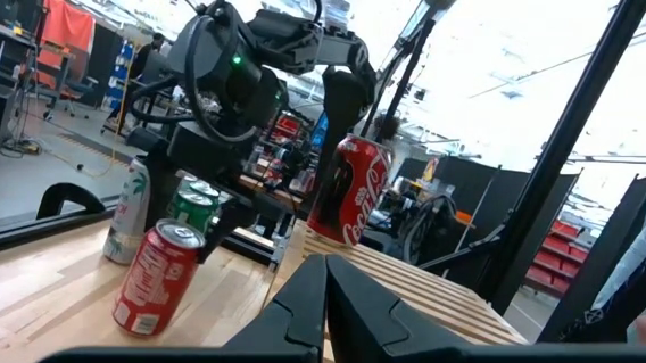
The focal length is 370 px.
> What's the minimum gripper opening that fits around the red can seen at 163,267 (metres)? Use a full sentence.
The width of the red can seen at 163,267 is 0.063 m.
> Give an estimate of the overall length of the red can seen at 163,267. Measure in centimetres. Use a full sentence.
Physically, the red can seen at 163,267 is about 13.1 cm in length.
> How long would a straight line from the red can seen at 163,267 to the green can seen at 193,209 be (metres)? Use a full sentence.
The actual distance between the red can seen at 163,267 and the green can seen at 193,209 is close to 0.175 m.
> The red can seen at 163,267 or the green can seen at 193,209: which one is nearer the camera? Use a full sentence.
Comparing how far the red can seen at 163,267 and the green can seen at 193,209 are from the camera, the nearer is the red can.
